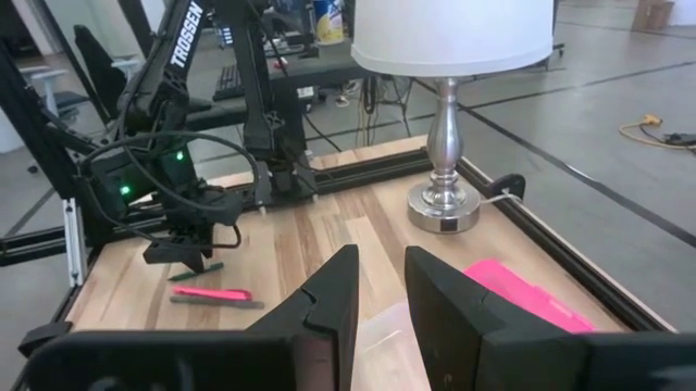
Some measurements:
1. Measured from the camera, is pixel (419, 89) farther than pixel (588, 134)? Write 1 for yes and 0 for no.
1
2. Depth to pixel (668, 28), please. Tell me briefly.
In camera coordinates, pixel (668, 28) has a depth of 4.90m.
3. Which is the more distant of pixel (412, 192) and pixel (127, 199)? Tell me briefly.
Comparing pixel (127, 199) and pixel (412, 192), the more distant object is pixel (412, 192).
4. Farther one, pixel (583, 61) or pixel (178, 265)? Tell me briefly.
From the camera's viewpoint, the farther of pixel (583, 61) and pixel (178, 265) is pixel (583, 61).
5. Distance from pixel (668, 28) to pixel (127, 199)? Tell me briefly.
The vector from pixel (127, 199) to pixel (668, 28) has a length of 6.93m.
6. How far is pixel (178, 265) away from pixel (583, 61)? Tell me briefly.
Between pixel (178, 265) and pixel (583, 61), the distance is 5.21m.
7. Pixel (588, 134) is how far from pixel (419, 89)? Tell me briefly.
Pixel (588, 134) lies at a distance from pixel (419, 89) of about 1.68m.
